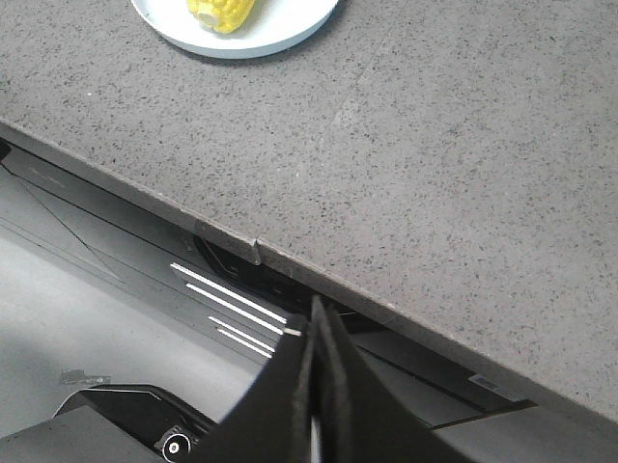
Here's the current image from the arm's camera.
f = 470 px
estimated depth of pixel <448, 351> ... 11.9 inches
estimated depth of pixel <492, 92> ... 14.6 inches
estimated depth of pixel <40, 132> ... 13.8 inches
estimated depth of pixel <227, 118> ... 14.1 inches
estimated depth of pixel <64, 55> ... 15.2 inches
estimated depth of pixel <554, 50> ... 15.4 inches
